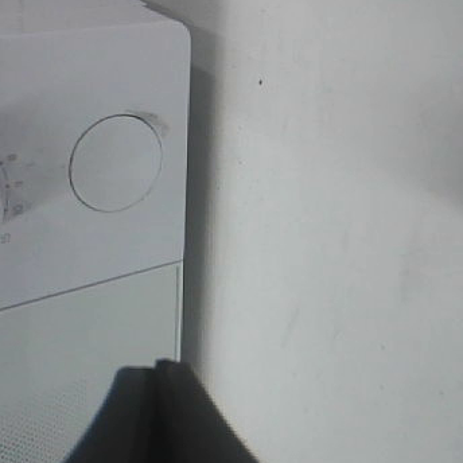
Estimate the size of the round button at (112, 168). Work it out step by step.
Actual size ≈ 3.5 cm
Edges: (93, 208), (138, 118)
Apparent size = √((138 - 93)² + (208 - 118)²) = 101 px
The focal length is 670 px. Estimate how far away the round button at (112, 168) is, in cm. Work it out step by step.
Depth = focal length × actual size / apparent size = 670 × 3.5 / 101 = 23.2 cm
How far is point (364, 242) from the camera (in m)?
0.197
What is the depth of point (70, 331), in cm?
25.7
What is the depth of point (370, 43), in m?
0.178
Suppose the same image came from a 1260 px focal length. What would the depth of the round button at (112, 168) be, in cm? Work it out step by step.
Depth = focal length × actual size / apparent size = 1260 × 3.5 / 101 = 43.7 cm
